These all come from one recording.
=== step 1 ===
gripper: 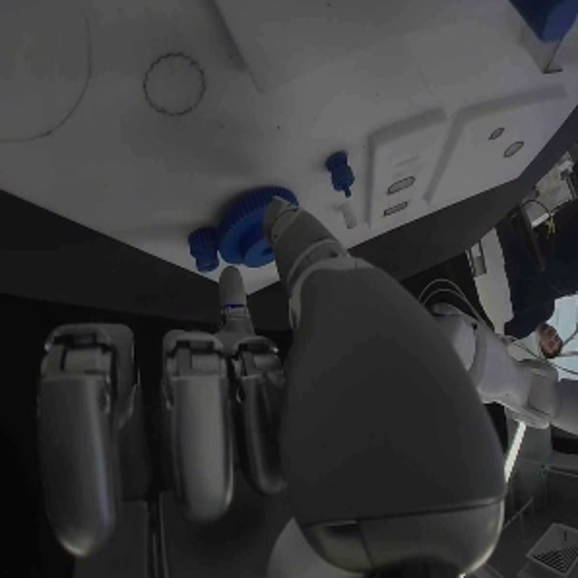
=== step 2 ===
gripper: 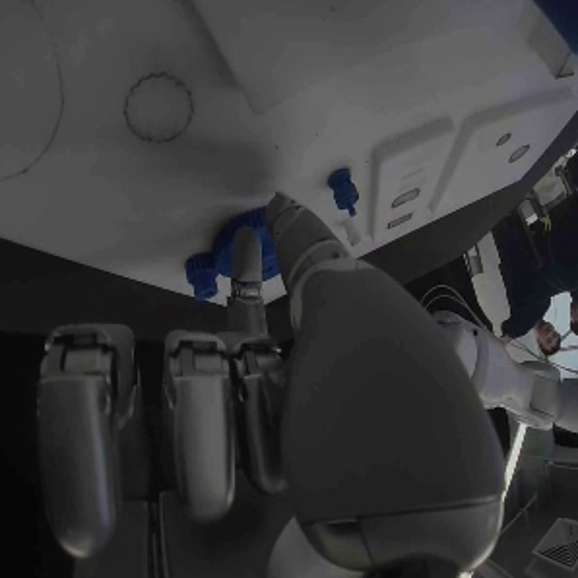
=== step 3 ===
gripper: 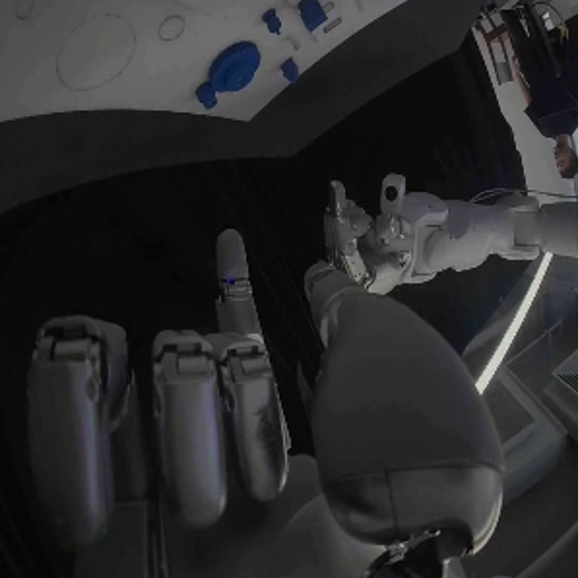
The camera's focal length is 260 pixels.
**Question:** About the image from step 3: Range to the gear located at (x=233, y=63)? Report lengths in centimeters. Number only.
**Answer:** 23.3

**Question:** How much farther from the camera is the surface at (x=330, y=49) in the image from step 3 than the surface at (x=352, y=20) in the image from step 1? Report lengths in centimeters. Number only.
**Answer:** 26.3

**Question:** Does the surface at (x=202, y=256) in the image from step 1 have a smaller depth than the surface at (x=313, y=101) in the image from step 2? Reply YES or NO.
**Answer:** NO

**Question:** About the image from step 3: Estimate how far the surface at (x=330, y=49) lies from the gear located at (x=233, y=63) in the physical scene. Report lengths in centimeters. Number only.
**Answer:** 18.3

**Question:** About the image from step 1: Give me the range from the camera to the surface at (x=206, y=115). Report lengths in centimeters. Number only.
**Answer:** 9.8

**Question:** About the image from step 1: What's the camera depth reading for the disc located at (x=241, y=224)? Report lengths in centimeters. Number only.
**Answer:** 15.7

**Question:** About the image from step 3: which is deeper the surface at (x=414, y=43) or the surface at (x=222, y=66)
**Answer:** surface at (x=414, y=43)

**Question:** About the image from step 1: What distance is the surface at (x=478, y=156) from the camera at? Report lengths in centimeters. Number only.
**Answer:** 17.5

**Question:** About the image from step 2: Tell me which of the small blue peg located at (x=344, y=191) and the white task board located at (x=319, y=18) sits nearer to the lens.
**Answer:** white task board

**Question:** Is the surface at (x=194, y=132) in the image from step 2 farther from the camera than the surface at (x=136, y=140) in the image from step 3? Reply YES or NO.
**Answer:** NO

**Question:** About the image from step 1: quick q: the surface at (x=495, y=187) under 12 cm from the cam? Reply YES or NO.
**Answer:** NO

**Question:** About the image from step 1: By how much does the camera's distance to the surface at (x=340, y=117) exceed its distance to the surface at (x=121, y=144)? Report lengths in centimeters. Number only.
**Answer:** 3.2

